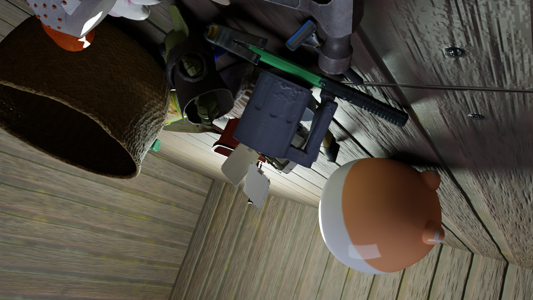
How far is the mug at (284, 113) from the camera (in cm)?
54.6
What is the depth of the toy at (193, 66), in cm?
55.8
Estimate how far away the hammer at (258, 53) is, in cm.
52.7
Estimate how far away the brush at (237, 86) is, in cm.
68.9
